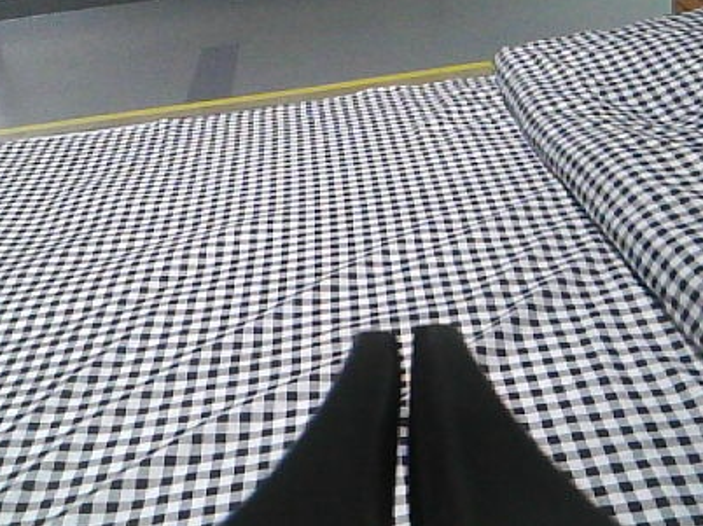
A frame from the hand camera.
The camera is separated from the surface at <469, 523> by 7.4 cm.
Looking through the camera, the surface at <196, 88> is about 329.4 cm away.
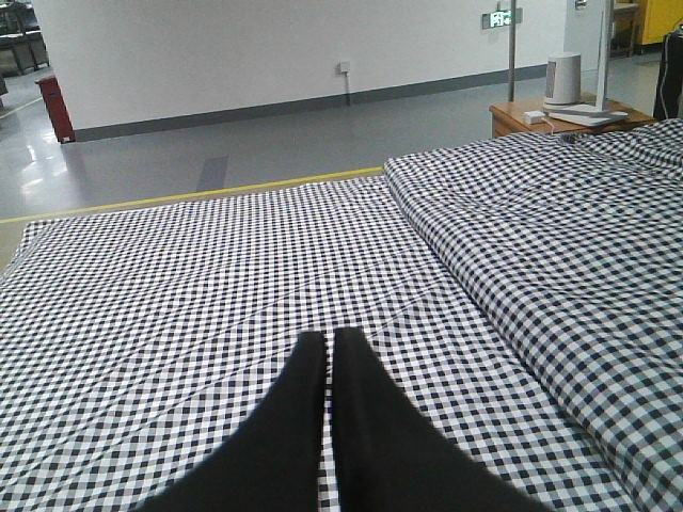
The camera is separated from the surface at <526, 376> by 74.0 cm.
Looking through the camera, the surface at <94, 453> is about 70.2 cm away.
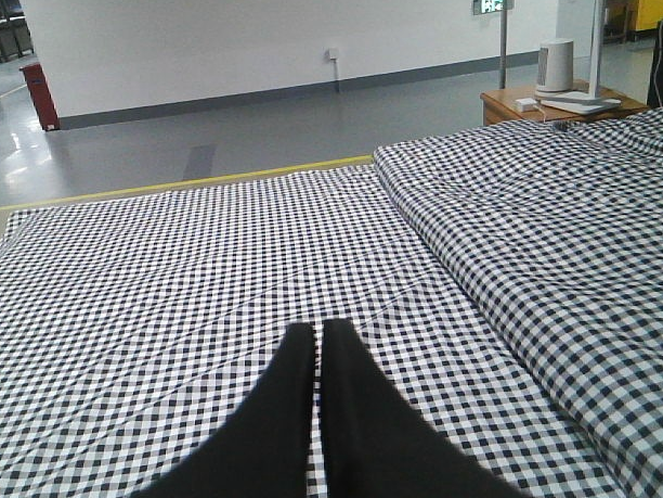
The camera is separated from the surface at <28, 436> by 73.3 cm.
Looking through the camera, the surface at <222, 149> is about 360.5 cm away.
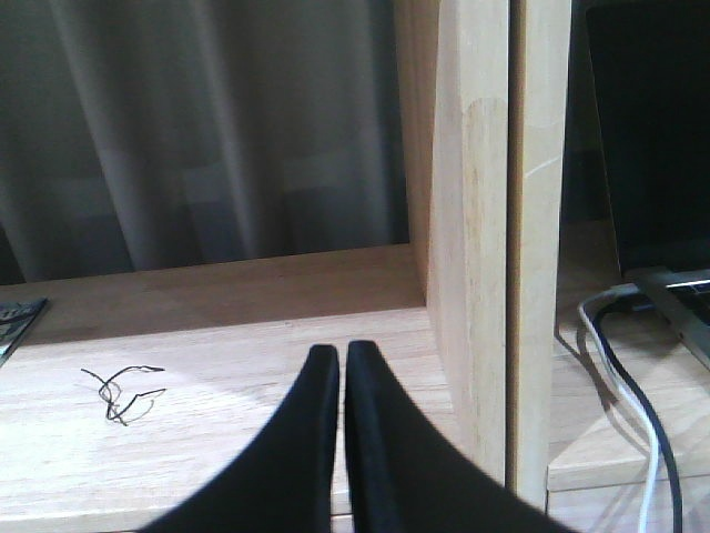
The camera is separated from the surface at <548, 67> by 21.3 cm.
Looking through the camera, the surface at <27, 498> is about 31.9 cm away.
